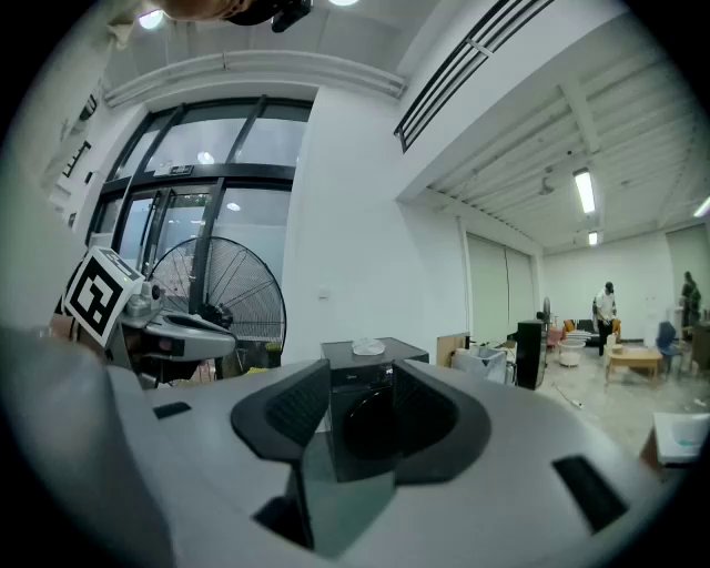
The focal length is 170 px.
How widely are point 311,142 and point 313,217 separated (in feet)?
3.531

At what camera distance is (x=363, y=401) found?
2.449 feet

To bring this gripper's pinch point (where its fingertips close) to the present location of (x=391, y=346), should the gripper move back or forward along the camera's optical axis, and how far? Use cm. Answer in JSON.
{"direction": "forward", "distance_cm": 100.4}

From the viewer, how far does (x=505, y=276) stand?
2880 mm

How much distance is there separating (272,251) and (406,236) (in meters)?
1.539

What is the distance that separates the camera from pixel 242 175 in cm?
159.8

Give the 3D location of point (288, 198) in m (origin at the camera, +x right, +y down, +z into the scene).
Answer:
(-0.870, -1.009, 1.842)

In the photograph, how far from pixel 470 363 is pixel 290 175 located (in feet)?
10.148

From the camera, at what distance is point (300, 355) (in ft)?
4.508

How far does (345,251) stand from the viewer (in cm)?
162.6

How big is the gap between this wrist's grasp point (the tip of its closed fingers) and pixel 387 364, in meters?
0.823

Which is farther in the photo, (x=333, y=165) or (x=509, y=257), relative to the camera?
(x=509, y=257)

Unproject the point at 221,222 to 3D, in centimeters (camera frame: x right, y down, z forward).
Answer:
(-162.2, -67.4, 156.6)

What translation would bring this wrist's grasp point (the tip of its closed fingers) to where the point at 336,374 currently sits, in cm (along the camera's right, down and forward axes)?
(-10.2, 39.7, 61.8)

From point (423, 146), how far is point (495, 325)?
3192mm

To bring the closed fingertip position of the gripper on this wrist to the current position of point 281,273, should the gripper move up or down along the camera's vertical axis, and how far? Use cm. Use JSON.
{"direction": "up", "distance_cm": 12.1}

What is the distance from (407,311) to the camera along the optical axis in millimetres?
1776

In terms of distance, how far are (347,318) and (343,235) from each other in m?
0.824

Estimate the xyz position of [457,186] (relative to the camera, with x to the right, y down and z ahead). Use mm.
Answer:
(1320, -1252, 1883)

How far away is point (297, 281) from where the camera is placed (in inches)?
57.08

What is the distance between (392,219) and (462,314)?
1.584 metres

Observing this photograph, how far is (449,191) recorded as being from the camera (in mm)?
2006

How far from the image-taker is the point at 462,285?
211.9 cm

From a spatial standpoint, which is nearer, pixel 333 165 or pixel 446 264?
pixel 333 165

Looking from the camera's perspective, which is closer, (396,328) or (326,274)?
(326,274)
